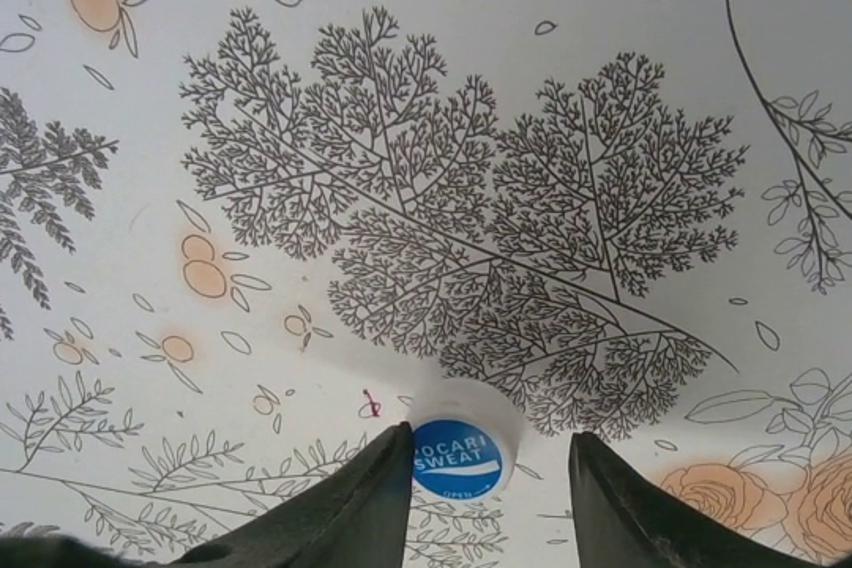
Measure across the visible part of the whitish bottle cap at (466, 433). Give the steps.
Real size ≈ 3.0 cm
Edges: (466, 379), (466, 500)
Size in the image = 500 − 379 = 121 px
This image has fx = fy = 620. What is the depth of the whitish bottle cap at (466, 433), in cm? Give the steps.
Distance = focal length × real size ÷ size in the image = 620 × 3.0 ÷ 121 = 15.4 cm
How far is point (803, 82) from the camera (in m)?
0.12
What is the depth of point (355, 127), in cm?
13.1
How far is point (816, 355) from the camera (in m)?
0.14
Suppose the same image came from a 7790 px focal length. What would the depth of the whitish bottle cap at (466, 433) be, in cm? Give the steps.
Distance = focal length × real size ÷ size in the image = 7790 × 3.0 ÷ 121 = 193.1 cm
